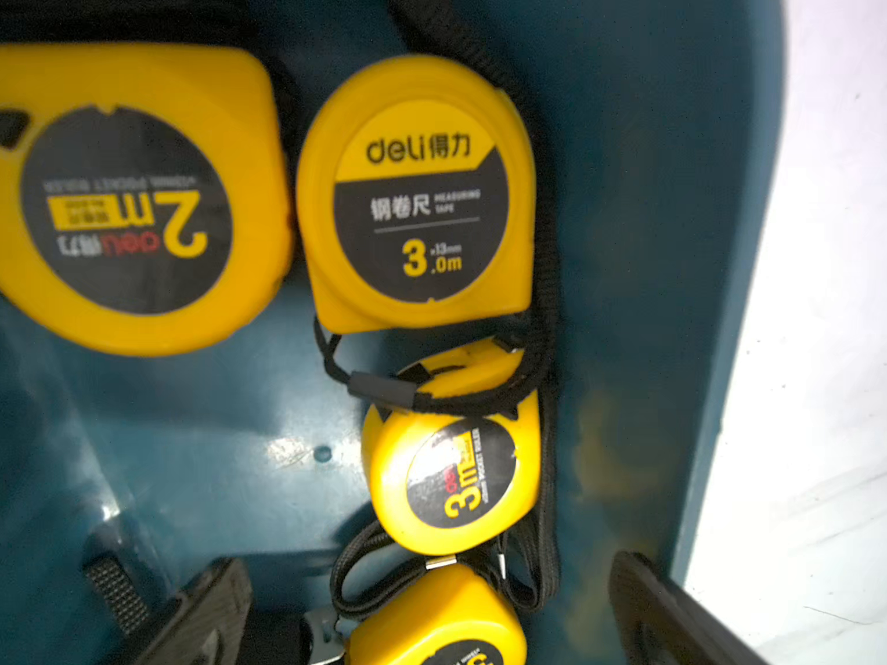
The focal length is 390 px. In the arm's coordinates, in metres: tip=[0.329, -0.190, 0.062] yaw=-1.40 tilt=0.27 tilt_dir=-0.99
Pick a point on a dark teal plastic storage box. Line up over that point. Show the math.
Dark teal plastic storage box: pixel (28, 448)
Where the gripper would land: (398, 516)
Offset right in the picture ≈ -0.094 m
Offset up in the picture ≈ 0.022 m
Picture right, in the arm's axes = (cos(yaw), sin(yaw)) = (cos(-1.40), sin(-1.40)) = (0.170, -0.985)
Picture up, in the arm's axes = (-sin(yaw), cos(yaw)) = (0.985, 0.170)
Move = offset right × picture right + offset up × picture up = -0.094 × (0.170, -0.985) + 0.022 × (0.985, 0.170) = (0.006, 0.096) m
Goal = tip + move = (0.329, -0.190) + (0.006, 0.096) = (0.335, -0.094) m
Length of the move = √(0.006² + 0.096²) = 0.096 m
Already lined up (within 0.02 m)? 0.096 ≥ 0.02, so no
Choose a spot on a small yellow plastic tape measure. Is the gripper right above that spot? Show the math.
Small yellow plastic tape measure: pixel (109, 151)
Where the gripper would land: (398, 516)
Offset right in the picture ≈ -0.051 m
Offset up in the picture ≈ 0.088 m
Picture right, in the arm's axes = (cos(yaw), sin(yaw)) = (cos(-1.40), sin(-1.40)) = (0.170, -0.985)
Picture up, in the arm's axes = (-sin(yaw), cos(yaw)) = (0.985, 0.170)
Move = offset right × picture right + offset up × picture up = -0.051 × (0.170, -0.985) + 0.088 × (0.985, 0.170) = (0.078, 0.065) m
Goal = tip + move = (0.329, -0.190) + (0.078, 0.065) = (0.407, -0.125) m
Length of the move = √(0.078² + 0.065²) = 0.102 m
Lined up (within 0.02 m)? 0.102 ≥ 0.02, so no
